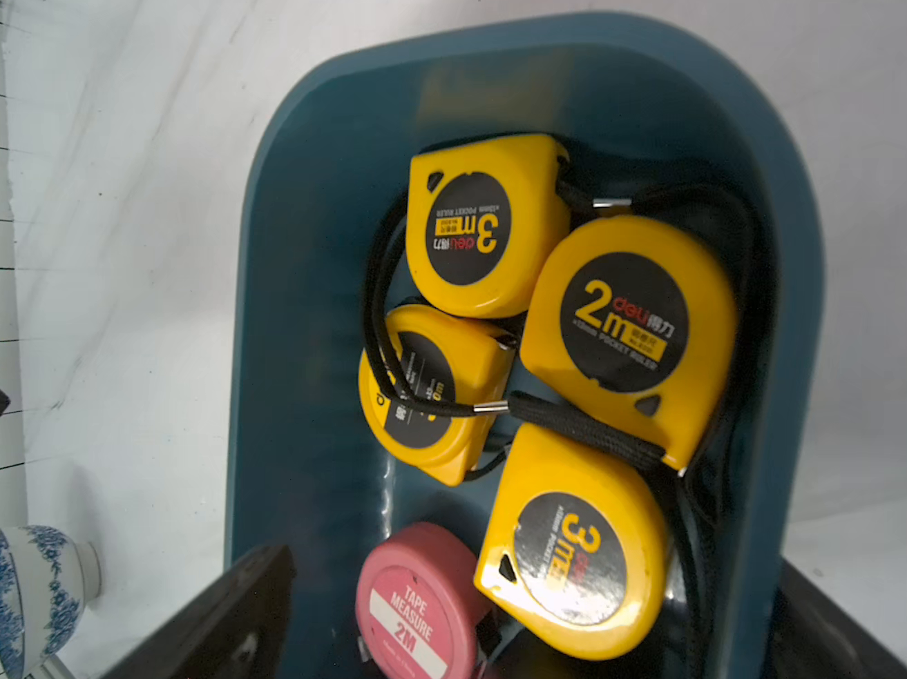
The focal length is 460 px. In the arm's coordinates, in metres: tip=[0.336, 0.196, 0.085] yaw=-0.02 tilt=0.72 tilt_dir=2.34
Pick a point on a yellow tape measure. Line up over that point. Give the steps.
Yellow tape measure: at (574, 550)
Where the gripper would land: (574, 519)
Gap right in the image ≈ 0.000 m
Gap up in the image ≈ -0.008 m
Image right, in the arm's axes = (cos(yaw), sin(yaw)) = (cos(-0.02), sin(-0.02)) = (1.000, -0.020)
Image up, in the arm's axes = (-sin(yaw), cos(yaw)) = (0.020, 1.000)
Move = gap right * image right + gap up * image up = 0.000 * (1.000, -0.020) + (-0.008) * (0.020, 1.000) = (0.000, -0.008) m
Target = tip + move = (0.336, 0.196) + (0.000, -0.008) = (0.336, 0.188) m
Distance to move = sqrt(0.000^2 + (-0.008)^2) = 0.008 m
Already lined up (within 0.02 m)? 0.008 < 0.02, so yes
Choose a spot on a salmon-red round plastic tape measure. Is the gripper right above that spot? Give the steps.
Salmon-red round plastic tape measure: at (422, 607)
Where the gripper would land: (574, 519)
Gap right in the image ≈ -0.060 m
Gap up in the image ≈ -0.044 m
Image right, in the arm's axes = (cos(yaw), sin(yaw)) = (cos(-0.02), sin(-0.02)) = (1.000, -0.020)
Image up, in the arm's axes = (-sin(yaw), cos(yaw)) = (0.020, 1.000)
Move = gap right * image right + gap up * image up = -0.060 * (1.000, -0.020) + (-0.044) * (0.020, 1.000) = (-0.061, -0.043) m
Target = tip + move = (0.336, 0.196) + (-0.061, -0.043) = (0.275, 0.153) m
Distance to move = sqrt((-0.061)^2 + (-0.043)^2) = 0.075 m
Lined up (within 0.02 m)? 0.075 >= 0.02, so no
